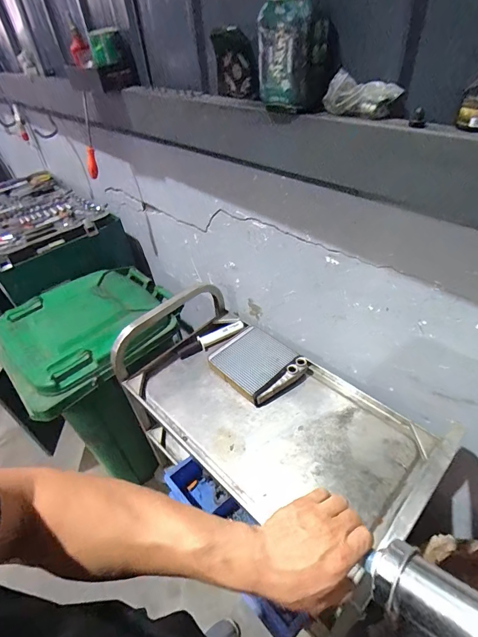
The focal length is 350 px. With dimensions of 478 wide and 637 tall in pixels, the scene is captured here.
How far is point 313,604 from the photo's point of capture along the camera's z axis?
0.339 m

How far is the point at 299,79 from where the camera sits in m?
0.562

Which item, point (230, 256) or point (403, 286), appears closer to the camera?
point (403, 286)

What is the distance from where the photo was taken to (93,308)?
1192mm

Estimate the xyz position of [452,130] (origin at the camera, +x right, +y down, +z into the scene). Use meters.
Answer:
(0.284, -0.250, 0.470)

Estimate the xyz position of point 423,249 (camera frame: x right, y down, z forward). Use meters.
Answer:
(0.330, -0.124, 0.632)

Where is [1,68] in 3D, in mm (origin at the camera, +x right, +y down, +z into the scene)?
(-1031, -1085, 1534)

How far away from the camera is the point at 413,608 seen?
31.8 cm

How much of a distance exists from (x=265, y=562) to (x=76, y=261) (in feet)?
4.502

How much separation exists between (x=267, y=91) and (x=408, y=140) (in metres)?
0.253

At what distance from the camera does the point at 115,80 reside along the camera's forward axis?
1.005 metres

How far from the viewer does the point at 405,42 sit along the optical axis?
0.483 m

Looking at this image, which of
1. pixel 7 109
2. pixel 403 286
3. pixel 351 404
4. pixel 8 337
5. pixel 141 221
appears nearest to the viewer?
pixel 403 286

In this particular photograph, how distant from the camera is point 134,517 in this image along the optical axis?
1.114ft

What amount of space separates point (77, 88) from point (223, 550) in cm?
126.4

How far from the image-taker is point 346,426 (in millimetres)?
860

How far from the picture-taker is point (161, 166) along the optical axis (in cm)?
111.3

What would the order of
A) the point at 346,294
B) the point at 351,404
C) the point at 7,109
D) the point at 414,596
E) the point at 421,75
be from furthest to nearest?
the point at 7,109 > the point at 351,404 > the point at 346,294 > the point at 421,75 > the point at 414,596

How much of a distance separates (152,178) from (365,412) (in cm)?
101.1

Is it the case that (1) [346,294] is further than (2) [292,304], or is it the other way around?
(2) [292,304]

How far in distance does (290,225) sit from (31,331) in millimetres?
948

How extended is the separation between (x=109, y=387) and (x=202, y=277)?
19.66 inches
